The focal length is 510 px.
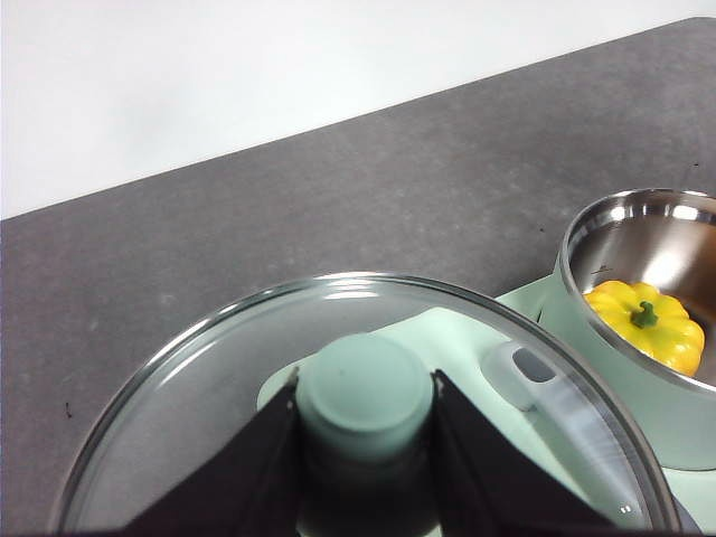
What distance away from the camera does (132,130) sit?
0.560 m

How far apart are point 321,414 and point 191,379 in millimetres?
86

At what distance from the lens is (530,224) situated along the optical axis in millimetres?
533

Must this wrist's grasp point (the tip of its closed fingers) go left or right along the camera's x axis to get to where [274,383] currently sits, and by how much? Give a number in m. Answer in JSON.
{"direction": "left", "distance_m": 0.032}

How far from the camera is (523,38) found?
731 mm

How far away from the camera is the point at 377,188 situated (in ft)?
1.904

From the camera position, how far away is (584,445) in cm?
15.5

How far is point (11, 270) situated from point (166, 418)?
1.485 feet

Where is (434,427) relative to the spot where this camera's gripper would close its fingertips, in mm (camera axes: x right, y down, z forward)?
(12, 1, -26)

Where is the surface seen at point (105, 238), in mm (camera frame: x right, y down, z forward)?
(-273, -32, 534)

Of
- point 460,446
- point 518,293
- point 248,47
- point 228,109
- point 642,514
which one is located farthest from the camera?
point 228,109

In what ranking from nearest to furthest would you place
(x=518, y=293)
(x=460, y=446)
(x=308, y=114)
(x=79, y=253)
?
(x=460, y=446)
(x=518, y=293)
(x=79, y=253)
(x=308, y=114)

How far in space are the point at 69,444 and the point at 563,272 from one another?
36.9 cm

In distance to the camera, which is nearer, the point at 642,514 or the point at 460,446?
the point at 460,446

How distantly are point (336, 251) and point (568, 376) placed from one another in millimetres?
364

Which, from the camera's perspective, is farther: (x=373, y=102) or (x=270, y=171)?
(x=373, y=102)

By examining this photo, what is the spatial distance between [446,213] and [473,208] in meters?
0.030

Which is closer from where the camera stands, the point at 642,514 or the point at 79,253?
the point at 642,514

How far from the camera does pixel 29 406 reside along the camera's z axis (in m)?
0.402

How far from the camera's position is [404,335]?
18.3 cm

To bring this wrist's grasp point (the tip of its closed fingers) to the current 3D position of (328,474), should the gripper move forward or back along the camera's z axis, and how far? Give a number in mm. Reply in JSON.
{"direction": "back", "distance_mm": 19}

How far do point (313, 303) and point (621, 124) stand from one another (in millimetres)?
613

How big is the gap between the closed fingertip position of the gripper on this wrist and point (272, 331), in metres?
0.067

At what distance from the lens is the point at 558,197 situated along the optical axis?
559 mm

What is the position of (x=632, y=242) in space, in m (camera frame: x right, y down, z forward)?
(0.181, -0.018, 0.347)

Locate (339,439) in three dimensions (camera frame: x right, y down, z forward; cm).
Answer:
(-0.5, 3.3, 9.7)

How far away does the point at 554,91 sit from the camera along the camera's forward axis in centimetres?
71.5
